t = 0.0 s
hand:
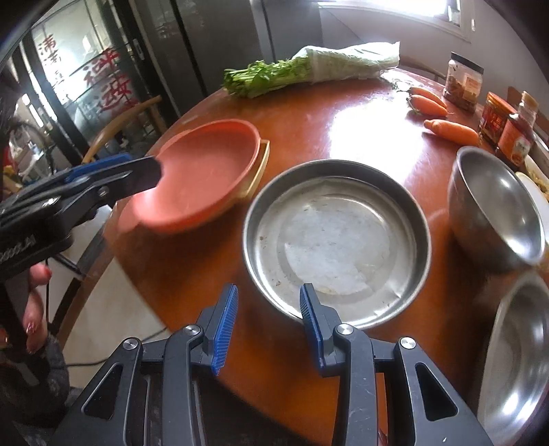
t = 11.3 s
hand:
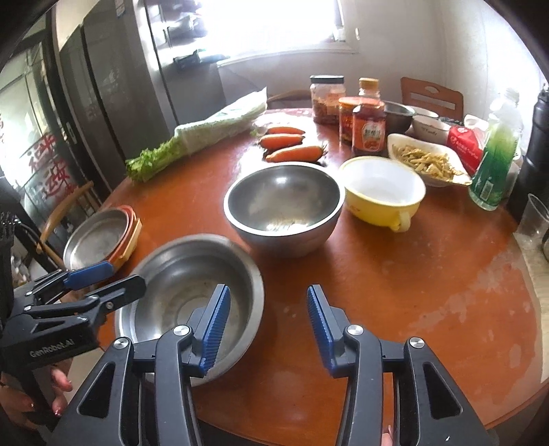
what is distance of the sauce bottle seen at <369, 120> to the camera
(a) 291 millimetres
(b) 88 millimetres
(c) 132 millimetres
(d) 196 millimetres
(a)
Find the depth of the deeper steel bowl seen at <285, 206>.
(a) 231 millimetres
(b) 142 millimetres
(a)
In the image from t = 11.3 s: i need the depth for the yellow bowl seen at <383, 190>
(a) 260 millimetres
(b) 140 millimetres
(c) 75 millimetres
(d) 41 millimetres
(a)
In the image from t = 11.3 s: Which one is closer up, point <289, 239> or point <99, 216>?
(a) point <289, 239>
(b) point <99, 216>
(a)
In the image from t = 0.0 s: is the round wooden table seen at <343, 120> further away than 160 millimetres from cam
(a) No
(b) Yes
(b)
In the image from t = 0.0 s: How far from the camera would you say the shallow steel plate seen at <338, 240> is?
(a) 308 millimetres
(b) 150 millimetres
(b)
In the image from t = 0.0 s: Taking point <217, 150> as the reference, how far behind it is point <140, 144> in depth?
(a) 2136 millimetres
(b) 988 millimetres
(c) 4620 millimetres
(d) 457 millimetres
(b)
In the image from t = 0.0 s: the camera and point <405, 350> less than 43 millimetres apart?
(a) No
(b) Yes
(a)
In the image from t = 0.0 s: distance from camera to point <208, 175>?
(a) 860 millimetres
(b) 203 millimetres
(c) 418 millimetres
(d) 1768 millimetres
(b)
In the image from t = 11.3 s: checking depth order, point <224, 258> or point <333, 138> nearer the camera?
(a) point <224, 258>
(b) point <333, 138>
(a)
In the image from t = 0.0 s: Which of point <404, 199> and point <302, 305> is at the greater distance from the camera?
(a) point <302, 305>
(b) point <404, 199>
(b)
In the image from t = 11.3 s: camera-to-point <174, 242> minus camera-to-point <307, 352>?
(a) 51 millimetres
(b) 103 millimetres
(a)
